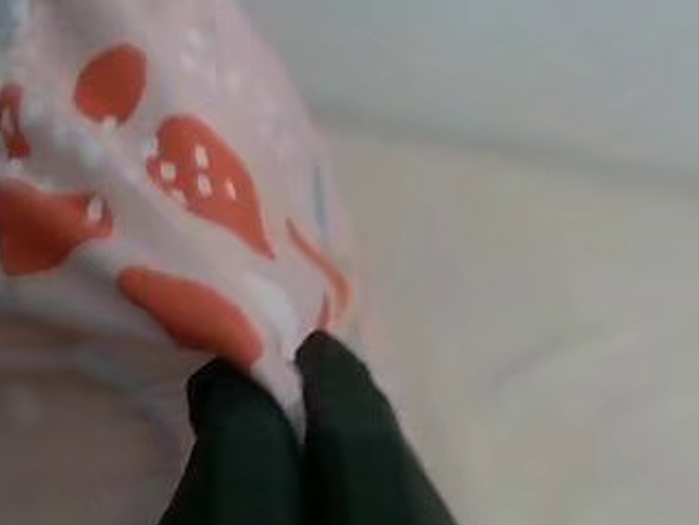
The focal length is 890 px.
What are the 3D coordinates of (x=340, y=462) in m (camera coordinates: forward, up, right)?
(0.076, -0.017, -0.001)

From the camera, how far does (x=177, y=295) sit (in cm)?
9.3

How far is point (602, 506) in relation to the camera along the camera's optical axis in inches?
24.34

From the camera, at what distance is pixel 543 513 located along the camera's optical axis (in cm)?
60.2

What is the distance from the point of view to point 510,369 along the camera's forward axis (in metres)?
0.67

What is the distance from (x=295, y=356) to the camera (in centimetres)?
9.2

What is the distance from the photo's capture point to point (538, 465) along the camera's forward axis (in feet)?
2.04

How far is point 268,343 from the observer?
0.09 metres

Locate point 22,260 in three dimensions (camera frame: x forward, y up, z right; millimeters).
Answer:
(111, 0, -43)

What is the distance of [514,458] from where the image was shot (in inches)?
24.45

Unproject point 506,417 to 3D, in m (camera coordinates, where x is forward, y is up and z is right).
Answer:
(0.639, -0.109, 0.107)

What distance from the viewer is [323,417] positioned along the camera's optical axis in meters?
0.08
